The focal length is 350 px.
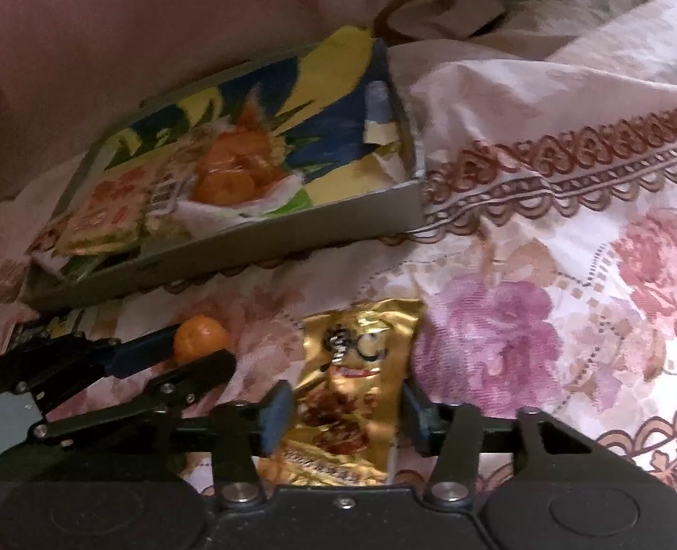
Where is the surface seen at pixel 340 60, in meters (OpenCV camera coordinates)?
(0.000, -0.211, 0.304)

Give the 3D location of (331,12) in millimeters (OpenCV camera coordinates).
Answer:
(-11, -316, 343)

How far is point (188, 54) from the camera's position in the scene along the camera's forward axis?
0.401 m

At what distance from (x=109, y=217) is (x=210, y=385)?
0.510ft

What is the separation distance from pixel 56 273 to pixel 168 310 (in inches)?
4.56

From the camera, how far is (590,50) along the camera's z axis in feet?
0.652

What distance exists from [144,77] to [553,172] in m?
0.551

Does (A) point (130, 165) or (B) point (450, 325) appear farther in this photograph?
(A) point (130, 165)

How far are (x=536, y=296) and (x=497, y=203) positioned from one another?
62mm

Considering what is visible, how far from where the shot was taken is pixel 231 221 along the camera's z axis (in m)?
0.186

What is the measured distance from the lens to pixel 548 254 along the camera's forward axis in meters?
0.170

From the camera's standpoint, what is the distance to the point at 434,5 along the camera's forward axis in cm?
33.5

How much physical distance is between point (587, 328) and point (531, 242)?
5.8cm

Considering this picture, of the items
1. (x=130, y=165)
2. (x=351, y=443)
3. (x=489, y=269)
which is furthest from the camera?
(x=130, y=165)

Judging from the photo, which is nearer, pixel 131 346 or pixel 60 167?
pixel 131 346

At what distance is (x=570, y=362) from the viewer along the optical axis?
13.4 centimetres

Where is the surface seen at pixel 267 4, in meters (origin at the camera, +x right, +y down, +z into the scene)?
(-0.090, -0.345, 0.348)

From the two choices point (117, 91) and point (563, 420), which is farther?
point (117, 91)

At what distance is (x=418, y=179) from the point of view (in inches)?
6.61

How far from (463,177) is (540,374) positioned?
123 millimetres

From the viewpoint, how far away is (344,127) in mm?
265

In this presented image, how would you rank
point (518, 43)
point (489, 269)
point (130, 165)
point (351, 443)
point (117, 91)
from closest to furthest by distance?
point (351, 443) < point (489, 269) < point (518, 43) < point (130, 165) < point (117, 91)

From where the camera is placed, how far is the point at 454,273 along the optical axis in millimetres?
179
